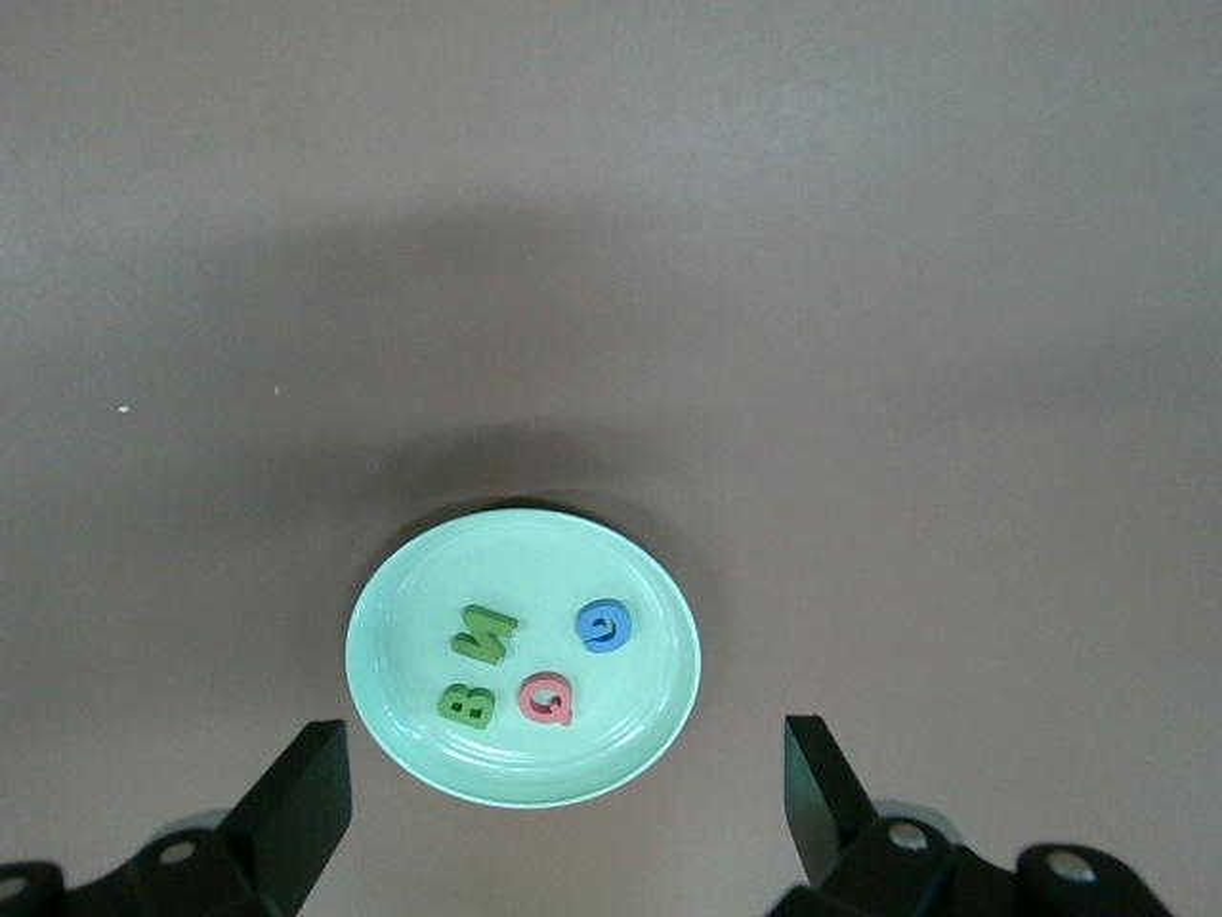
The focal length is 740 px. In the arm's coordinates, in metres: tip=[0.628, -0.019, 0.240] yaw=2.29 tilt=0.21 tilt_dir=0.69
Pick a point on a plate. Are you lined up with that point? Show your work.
Plate: pixel (524, 648)
Spot straight below the gripper: (592, 425)
Error right in the picture: about -0.044 m
Error up in the picture: about -0.135 m
Picture right, in the arm's axes = (cos(yaw), sin(yaw)) = (cos(2.29), sin(2.29)) = (-0.659, 0.752)
Picture up, in the arm's axes = (-sin(yaw), cos(yaw)) = (-0.752, -0.659)
Move = error right * picture right + error up * picture up = -0.044 * (-0.659, 0.752) + (-0.135) * (-0.752, -0.659) = (0.131, 0.056) m
New position = tip + move = (0.628, -0.019) + (0.131, 0.056) = (0.759, 0.037) m
Distance to move = sqrt(0.131^2 + 0.056^2) = 0.142 m
Lined up (within 0.02 m)? 0.142 >= 0.02, so no
